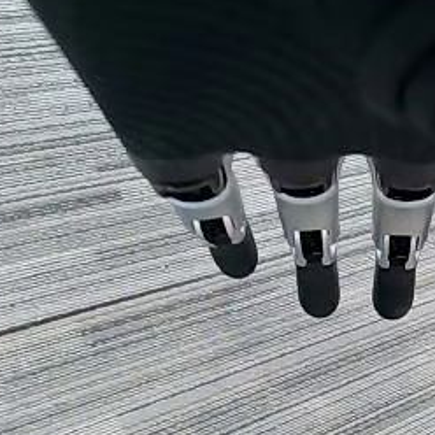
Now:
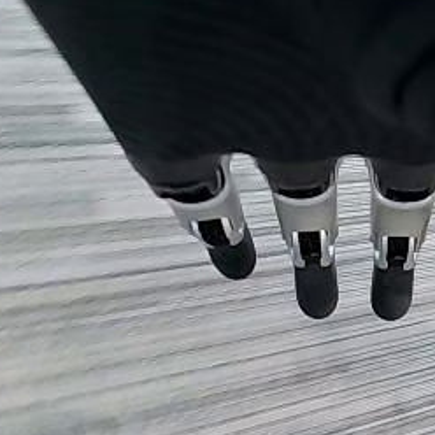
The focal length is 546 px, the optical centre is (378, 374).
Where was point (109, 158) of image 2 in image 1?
hidden
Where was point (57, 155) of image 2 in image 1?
hidden
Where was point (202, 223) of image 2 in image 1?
on the gripper
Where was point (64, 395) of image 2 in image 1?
[222, 371]
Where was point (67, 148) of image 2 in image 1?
hidden
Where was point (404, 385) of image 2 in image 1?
out of view
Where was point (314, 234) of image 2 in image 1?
on the gripper
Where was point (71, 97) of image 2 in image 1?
hidden
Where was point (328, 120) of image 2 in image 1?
on the gripper
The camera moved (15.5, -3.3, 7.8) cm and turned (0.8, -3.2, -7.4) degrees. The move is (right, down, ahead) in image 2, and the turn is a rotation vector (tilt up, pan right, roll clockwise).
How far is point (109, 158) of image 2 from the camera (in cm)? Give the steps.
Same point in image 1: hidden, so can't triangulate
Estimated depth ≈ 52.6 cm
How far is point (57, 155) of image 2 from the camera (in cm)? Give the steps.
Same point in image 1: hidden, so can't triangulate
Estimated depth ≈ 51.1 cm
